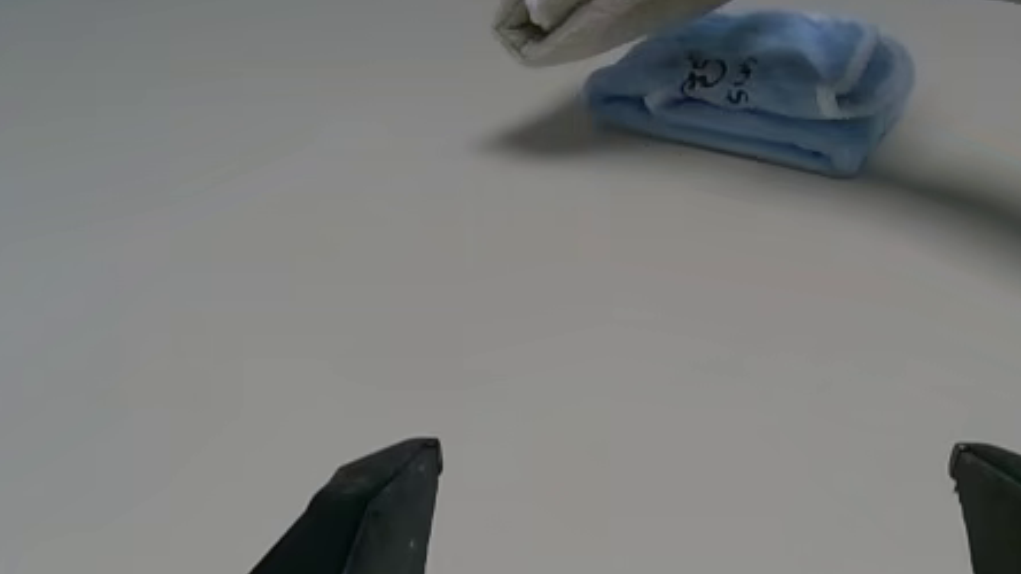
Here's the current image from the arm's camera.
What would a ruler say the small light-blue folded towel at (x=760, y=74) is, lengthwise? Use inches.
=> Maybe 6 in.
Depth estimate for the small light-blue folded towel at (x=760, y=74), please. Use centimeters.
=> Looks like 46 cm.
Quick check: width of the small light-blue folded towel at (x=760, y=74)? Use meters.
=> Around 0.08 m, I'd say.
